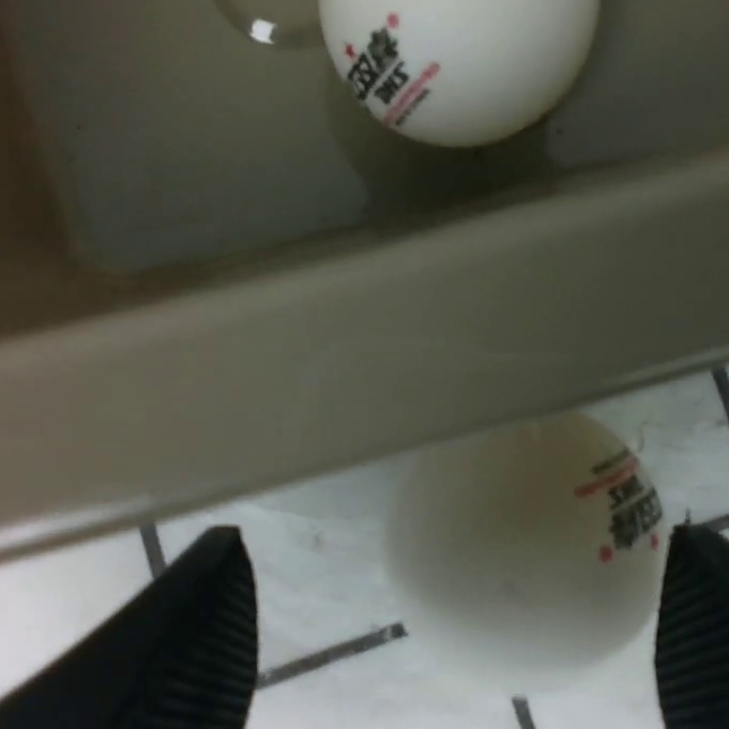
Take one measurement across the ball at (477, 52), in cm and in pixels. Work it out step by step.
True span: about 3.6 cm
Endpoints: (329, 52), (588, 52)
Span in pixels = 588 - 329 = 259 px
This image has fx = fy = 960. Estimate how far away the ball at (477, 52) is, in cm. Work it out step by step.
Distance from the camera = focal length * true span / span in pixels = 960 * 3.6 / 259 = 13.3 cm
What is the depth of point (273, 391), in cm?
6.2
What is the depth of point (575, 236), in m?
0.063
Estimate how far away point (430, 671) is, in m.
0.150
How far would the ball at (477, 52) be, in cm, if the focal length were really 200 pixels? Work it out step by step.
Distance from the camera = focal length * true span / span in pixels = 200 * 3.6 / 259 = 2.8 cm
